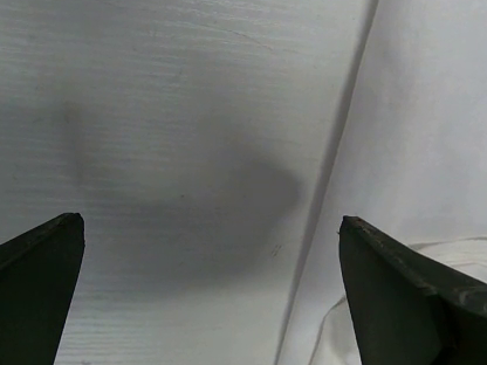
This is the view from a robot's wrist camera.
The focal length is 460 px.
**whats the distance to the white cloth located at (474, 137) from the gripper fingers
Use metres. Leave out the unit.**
0.104

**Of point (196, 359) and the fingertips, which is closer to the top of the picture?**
the fingertips

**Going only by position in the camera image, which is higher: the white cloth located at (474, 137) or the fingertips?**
the white cloth located at (474, 137)

